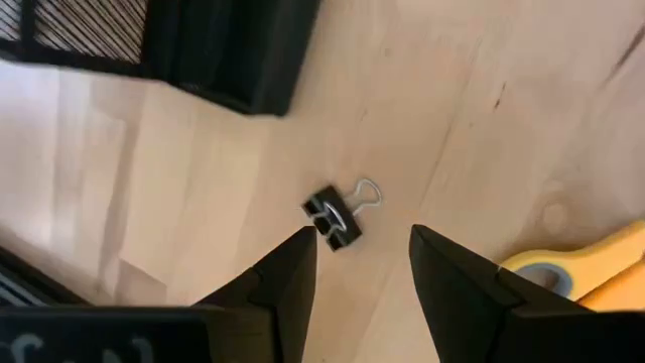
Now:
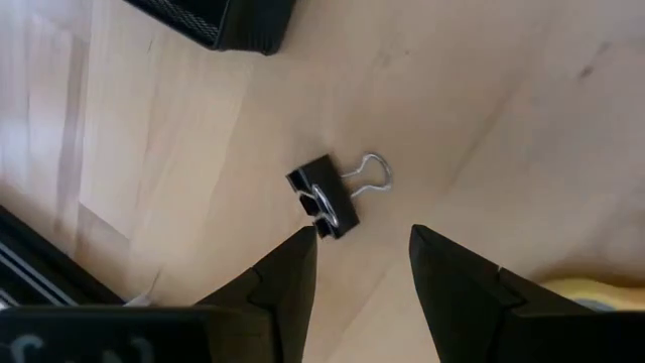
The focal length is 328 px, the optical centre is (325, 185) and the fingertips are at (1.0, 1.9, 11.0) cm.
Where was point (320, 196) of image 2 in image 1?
[331, 210]
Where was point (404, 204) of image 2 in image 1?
[394, 214]
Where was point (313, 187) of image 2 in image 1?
[325, 204]
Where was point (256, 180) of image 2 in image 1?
[276, 214]
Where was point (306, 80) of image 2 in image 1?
[310, 132]
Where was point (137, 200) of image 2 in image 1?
[175, 247]
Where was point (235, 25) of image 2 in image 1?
[263, 98]
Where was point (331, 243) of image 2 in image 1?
[341, 255]
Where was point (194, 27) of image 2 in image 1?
[230, 103]
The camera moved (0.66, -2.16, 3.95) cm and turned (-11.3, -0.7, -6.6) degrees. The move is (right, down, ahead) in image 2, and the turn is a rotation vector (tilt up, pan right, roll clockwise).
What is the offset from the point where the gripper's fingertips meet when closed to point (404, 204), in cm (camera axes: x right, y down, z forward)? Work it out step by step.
Same point in image 1: (394, 214)
Lens distortion: small
Corrected for the turn = (394, 214) rotated by (11.3, 0.7, 6.6) degrees = (398, 157)
Disparity in y = 157 - 204 = -47 px
Pixels from centre = 157 - 185 = -28 px
Depth = (focal length * move down - pixels from centre * move ahead) / disparity = (328 * (-2.16) - (-28) * 3.95) / (-47) = (-708.48 - (-110.6)) / (-47) = -597.88 / (-47) = 12.7 cm
Right of the camera = (x - centre x) * depth / focal length = (404 - 325) * 12.7 / 328 = 3.1 cm
Down from the camera = (y - centre y) * depth / focal length = (204 - 185) * 12.7 / 328 = 0.7 cm
From the fingertips = (right, down, depth) - fingertips = (3.1, 0.7, 12.7) - (1.0, 1.9, 11.0) = (2.1, -1.2, 1.7) cm
Would closing now pinch that exact spot? no
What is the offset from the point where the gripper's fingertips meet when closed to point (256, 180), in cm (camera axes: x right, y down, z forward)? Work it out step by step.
Same point in image 1: (276, 214)
Lens distortion: small
Corrected for the turn = (276, 214) rotated by (11.3, 0.7, 6.6) degrees = (281, 144)
Disparity in y = 144 - 180 = -36 px
Pixels from centre = 144 - 185 = -41 px
Depth = (focal length * move down - pixels from centre * move ahead) / disparity = (328 * (-2.16) - (-41) * 3.95) / (-36) = (-708.48 - (-161.95)) / (-36) = -546.53 / (-36) = 15.2 cm
Right of the camera = (x - centre x) * depth / focal length = (256 - 325) * 15.2 / 328 = -3.2 cm
Down from the camera = (y - centre y) * depth / focal length = (180 - 185) * 15.2 / 328 = -0.2 cm
From the fingertips = (right, down, depth) - fingertips = (-3.2, -0.2, 15.2) - (1.0, 1.9, 11.0) = (-4.2, -2.1, 4.2) cm
Would closing now pinch that exact spot? no
